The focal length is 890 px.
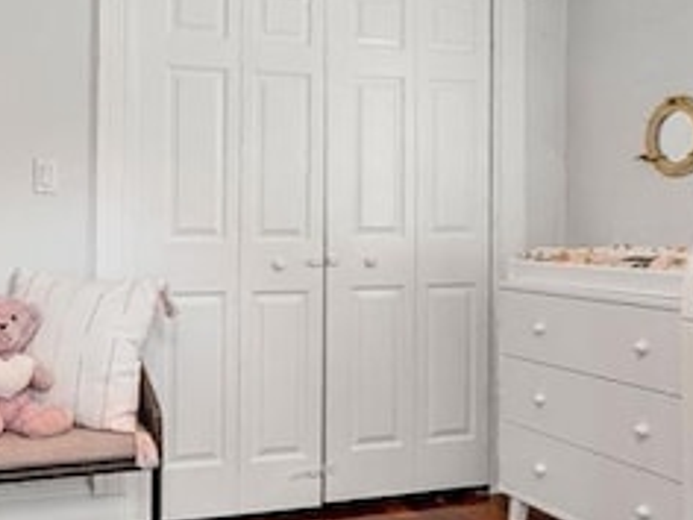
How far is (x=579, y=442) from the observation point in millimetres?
2866

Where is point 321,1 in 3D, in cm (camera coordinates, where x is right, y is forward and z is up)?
(-10, 314, 92)

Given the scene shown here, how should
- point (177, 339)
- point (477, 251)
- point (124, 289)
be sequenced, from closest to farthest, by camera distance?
1. point (124, 289)
2. point (177, 339)
3. point (477, 251)

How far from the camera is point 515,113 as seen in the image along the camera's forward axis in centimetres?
351

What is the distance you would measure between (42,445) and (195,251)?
932 millimetres

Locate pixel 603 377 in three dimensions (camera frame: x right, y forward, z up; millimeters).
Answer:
(725, 2760, -334)

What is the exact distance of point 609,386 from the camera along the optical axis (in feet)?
9.00

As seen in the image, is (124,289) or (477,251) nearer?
(124,289)

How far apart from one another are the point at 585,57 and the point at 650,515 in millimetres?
1743

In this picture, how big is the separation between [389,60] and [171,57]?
829 millimetres

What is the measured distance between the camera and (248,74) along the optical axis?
3.03 m

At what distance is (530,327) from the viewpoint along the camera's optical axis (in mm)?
3050

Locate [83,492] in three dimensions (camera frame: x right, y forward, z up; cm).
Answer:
(-86, 283, -75)

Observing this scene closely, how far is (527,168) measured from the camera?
3.58 metres

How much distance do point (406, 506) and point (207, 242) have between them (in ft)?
4.01

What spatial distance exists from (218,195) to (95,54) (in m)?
0.63

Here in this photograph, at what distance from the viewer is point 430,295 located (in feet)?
11.2

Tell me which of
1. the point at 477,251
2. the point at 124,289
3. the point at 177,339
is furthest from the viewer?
the point at 477,251

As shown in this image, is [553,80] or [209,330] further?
[553,80]

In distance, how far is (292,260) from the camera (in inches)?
124

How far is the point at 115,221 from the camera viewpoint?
9.26 feet

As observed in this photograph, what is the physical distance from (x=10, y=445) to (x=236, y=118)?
52.7 inches
